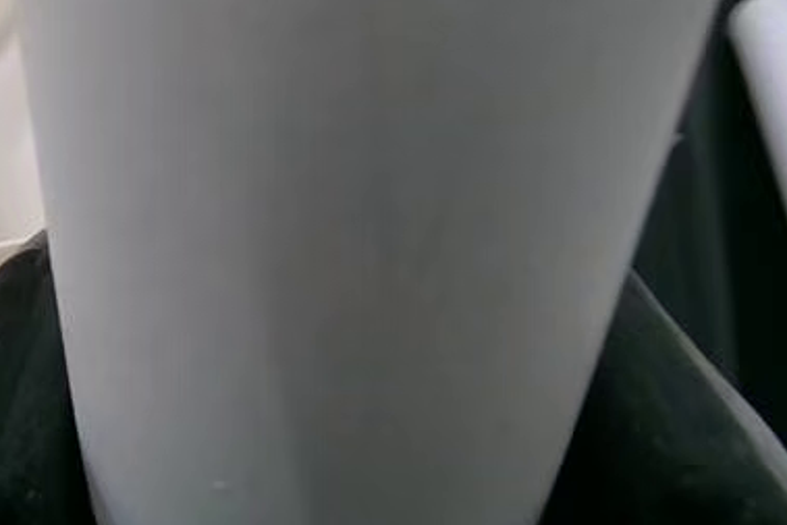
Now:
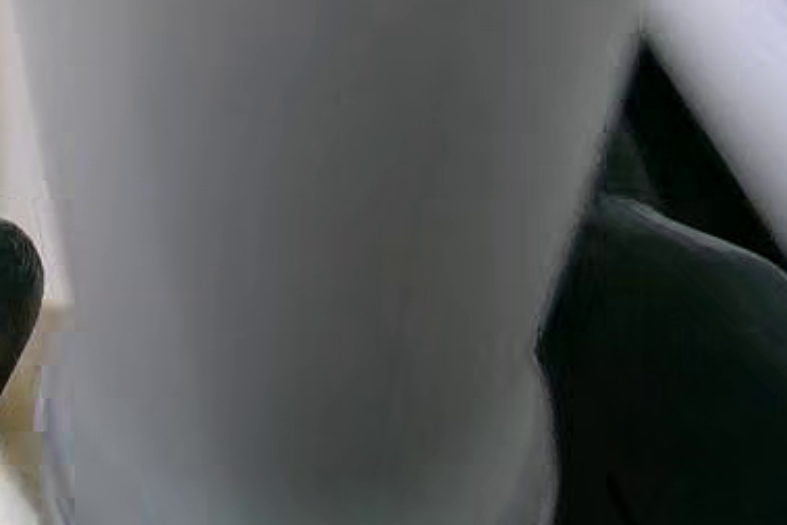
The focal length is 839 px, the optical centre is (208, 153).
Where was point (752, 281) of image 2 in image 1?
on the gripper
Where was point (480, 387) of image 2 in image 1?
out of view
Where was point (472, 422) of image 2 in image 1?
out of view
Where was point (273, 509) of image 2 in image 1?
out of view
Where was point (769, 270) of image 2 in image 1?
on the gripper
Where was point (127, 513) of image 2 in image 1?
out of view
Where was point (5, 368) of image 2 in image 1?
on the gripper
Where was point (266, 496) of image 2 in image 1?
out of view
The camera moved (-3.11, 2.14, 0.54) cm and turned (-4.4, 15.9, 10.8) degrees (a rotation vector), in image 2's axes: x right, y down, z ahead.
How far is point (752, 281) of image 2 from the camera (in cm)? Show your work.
Same point in image 1: it moves with the camera, so can't triangulate
Depth ≈ 6.7 cm
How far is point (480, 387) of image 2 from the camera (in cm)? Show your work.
Same point in image 1: out of view, so can't triangulate
Depth ≈ 6.4 cm
